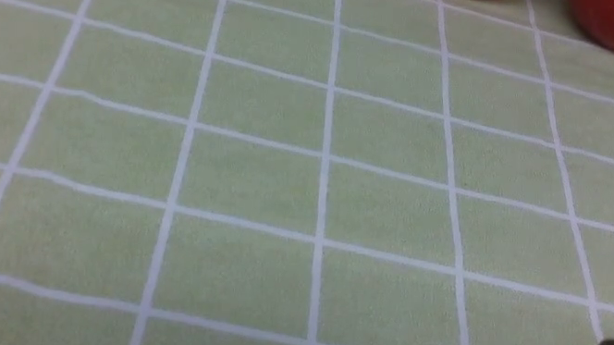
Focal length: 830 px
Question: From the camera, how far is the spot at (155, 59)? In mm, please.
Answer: around 296 mm

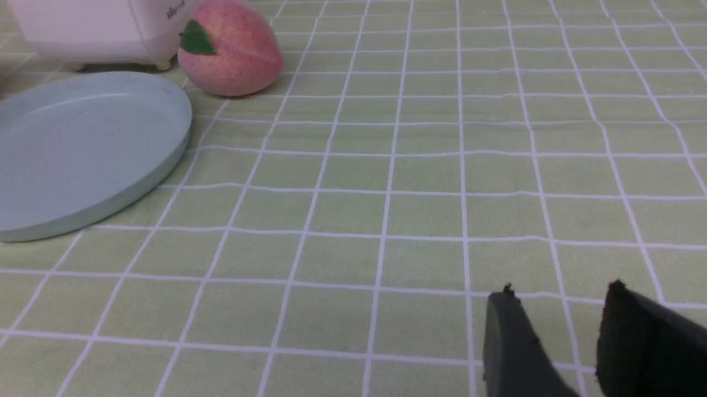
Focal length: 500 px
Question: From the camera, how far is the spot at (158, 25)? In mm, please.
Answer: around 422 mm

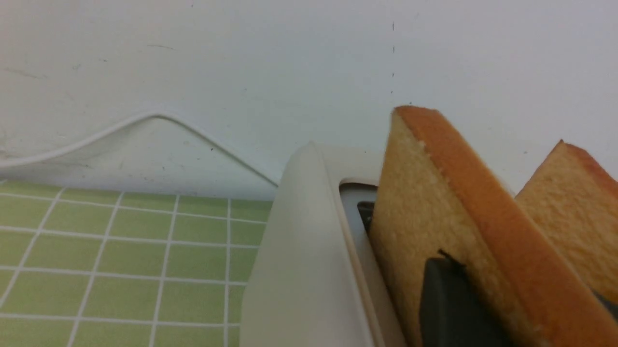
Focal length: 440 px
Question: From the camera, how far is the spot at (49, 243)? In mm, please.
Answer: around 342 mm

